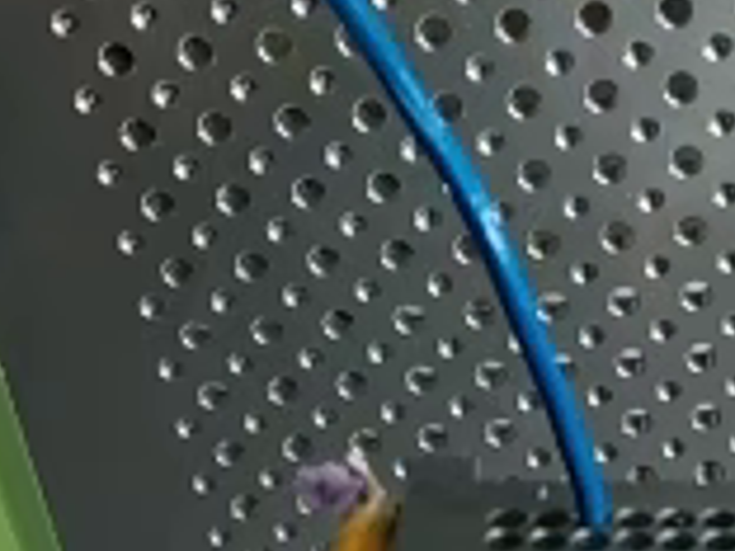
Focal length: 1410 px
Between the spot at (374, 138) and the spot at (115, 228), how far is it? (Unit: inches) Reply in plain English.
About 3.0 inches.
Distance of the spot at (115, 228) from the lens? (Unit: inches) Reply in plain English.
15.7 inches from the camera.
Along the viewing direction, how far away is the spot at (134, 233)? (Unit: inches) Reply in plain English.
I'd say 15.8 inches.
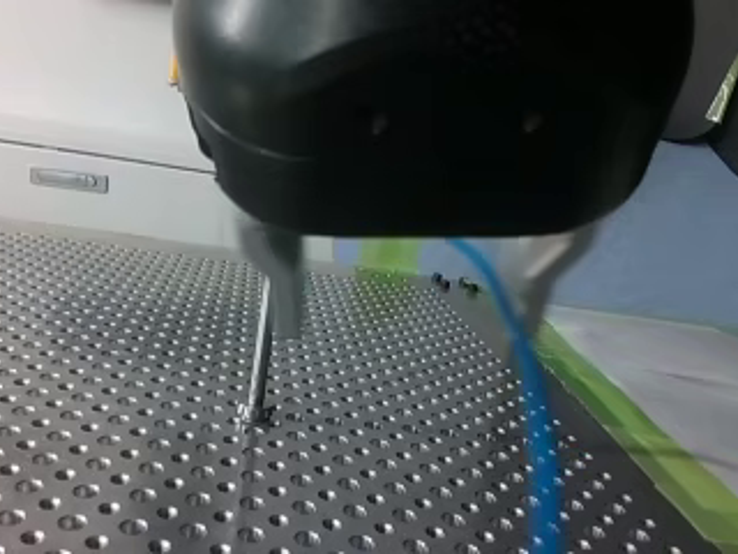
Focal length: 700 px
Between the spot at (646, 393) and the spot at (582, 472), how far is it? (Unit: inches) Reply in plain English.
About 6.9 inches.
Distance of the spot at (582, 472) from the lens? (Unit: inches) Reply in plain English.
13.5 inches from the camera.
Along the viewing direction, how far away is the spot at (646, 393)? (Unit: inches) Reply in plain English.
I'd say 19.4 inches.
